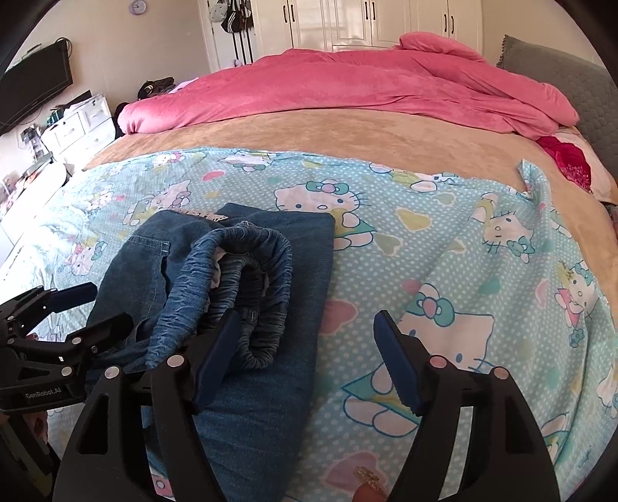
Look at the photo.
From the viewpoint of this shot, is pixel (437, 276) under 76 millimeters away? nope
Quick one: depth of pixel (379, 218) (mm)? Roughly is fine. 231 millimeters
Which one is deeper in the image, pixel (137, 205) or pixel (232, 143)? pixel (232, 143)
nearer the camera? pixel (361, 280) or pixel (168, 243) pixel (168, 243)
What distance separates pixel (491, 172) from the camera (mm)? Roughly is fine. 296 millimeters
